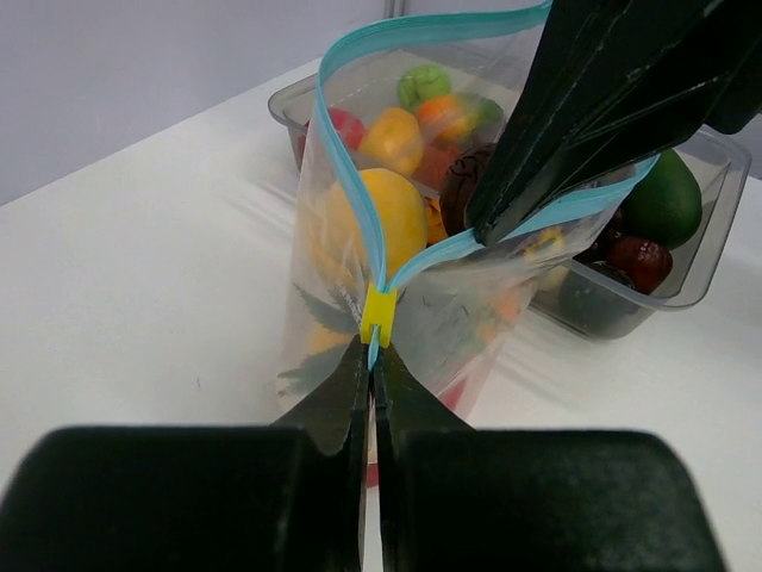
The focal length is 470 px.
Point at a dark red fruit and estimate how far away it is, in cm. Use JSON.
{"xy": [641, 259], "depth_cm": 39.2}
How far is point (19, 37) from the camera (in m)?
0.408
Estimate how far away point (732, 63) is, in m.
0.126
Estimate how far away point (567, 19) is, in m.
0.115
